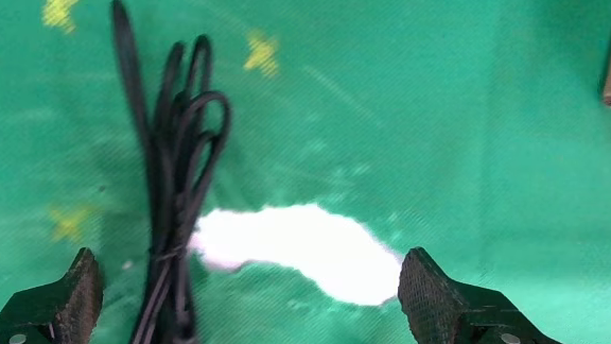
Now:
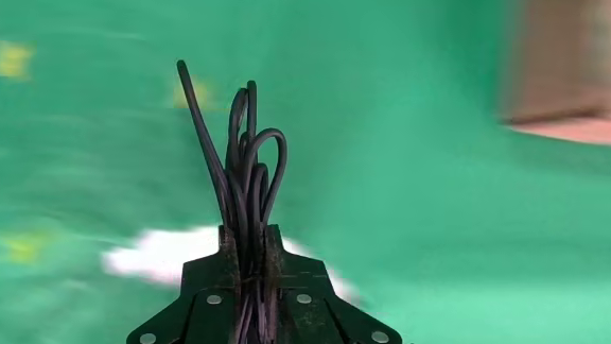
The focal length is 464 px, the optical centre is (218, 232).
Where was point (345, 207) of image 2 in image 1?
[424, 189]
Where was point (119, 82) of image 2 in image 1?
[182, 37]
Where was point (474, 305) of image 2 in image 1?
[556, 303]
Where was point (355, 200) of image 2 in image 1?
[436, 181]
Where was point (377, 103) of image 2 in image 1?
[466, 72]
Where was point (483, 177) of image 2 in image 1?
[576, 161]
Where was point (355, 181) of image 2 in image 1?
[437, 160]
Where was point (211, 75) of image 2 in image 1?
[285, 33]
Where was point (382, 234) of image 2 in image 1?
[462, 220]
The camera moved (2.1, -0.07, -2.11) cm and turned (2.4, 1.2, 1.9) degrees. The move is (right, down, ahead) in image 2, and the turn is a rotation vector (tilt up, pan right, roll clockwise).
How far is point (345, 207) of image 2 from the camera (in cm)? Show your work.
Same point in image 1: (424, 189)
Lens distortion: small
Without the rotation = (424, 189) rotated by (-2.4, -1.2, -1.9) degrees = (411, 202)
Shift in x = 411 - 345 = 66 px
Pixels from centre = 411 - 218 = 193 px
Depth = (focal length * move right - pixels from centre * move ahead) / shift = (464 * 2.1 - 193 * (-2.11)) / 66 = (974.4 - (-407.23)) / 66 = 1381.63 / 66 = 20.9 cm
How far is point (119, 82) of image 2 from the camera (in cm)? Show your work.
Same point in image 1: (182, 37)
Lens distortion: small
Without the rotation = (182, 37) rotated by (-2.4, -1.2, -1.9) degrees = (167, 61)
Shift in x = 167 - 119 = 48 px
Pixels from centre = 167 - 218 = -51 px
Depth = (focal length * move right - pixels from centre * move ahead) / shift = (464 * 2.1 - (-51) * (-2.11)) / 48 = (974.4 - 107.61) / 48 = 866.79 / 48 = 18.1 cm
